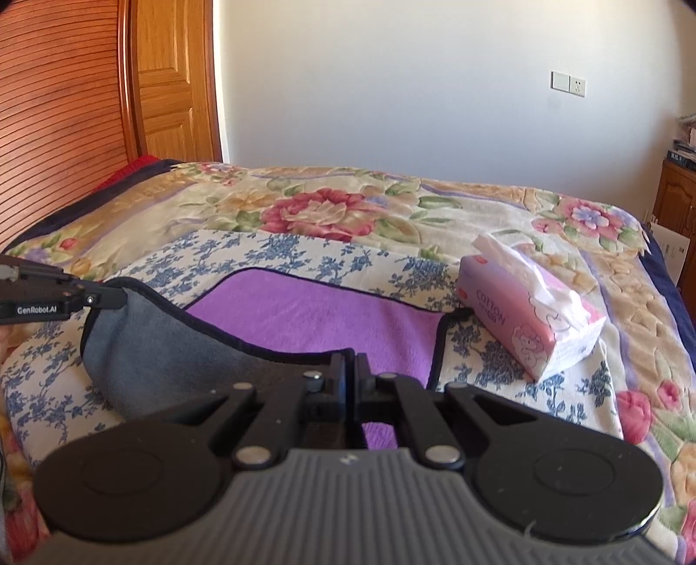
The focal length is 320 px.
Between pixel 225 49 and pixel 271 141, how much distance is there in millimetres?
723

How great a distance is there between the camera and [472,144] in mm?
1357

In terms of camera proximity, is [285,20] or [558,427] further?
[285,20]

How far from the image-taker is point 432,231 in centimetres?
58.4

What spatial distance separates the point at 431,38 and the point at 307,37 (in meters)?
0.651

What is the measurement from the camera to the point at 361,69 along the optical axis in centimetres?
134.9

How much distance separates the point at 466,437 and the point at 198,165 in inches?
44.82

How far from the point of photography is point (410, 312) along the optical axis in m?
0.347

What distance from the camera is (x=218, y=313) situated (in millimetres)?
347

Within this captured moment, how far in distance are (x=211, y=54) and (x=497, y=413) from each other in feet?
7.263

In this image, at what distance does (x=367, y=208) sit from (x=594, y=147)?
127.9cm

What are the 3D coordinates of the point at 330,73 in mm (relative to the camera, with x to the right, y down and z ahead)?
(-100, -1096, 1410)

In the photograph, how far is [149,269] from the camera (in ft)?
1.471

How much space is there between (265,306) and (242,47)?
1.894 metres

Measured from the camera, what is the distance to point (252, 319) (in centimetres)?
33.8

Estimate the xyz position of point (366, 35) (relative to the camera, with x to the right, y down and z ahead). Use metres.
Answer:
(0.081, -1.222, 1.235)

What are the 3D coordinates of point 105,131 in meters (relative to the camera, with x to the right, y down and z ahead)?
(-0.776, -0.489, 0.717)

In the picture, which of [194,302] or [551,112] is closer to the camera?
[194,302]

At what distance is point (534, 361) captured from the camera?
254mm

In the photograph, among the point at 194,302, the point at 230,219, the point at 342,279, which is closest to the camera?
the point at 194,302

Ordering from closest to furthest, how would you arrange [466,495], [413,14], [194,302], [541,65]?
[466,495] < [194,302] < [541,65] < [413,14]

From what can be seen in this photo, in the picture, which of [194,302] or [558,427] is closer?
[558,427]

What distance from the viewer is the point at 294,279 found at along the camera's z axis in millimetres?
409
